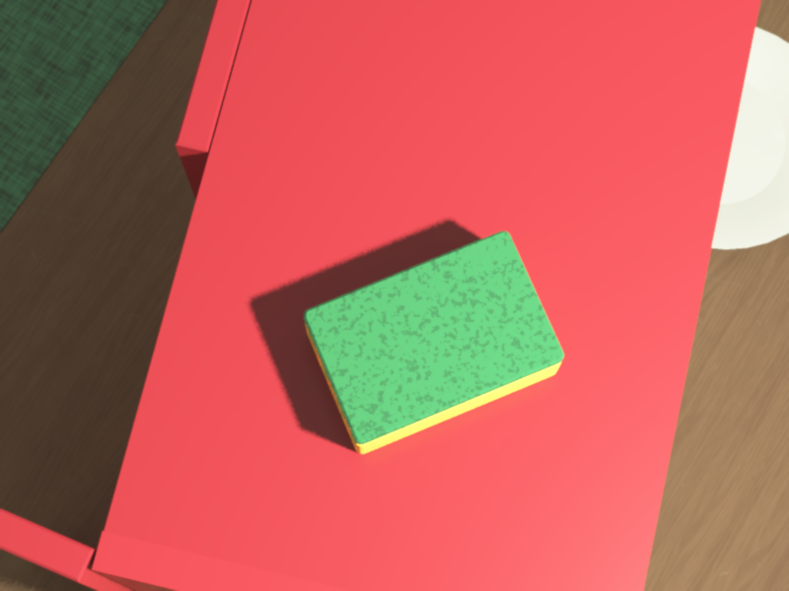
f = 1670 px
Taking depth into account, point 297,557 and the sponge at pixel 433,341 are 0.10 m apart.
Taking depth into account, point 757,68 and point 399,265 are 0.78 m apart.
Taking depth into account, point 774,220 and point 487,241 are 0.74 m apart.
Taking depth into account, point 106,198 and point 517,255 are 0.76 m apart.
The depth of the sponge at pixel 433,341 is 0.65 m.
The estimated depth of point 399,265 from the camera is 0.68 m.
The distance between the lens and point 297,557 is 0.66 m.
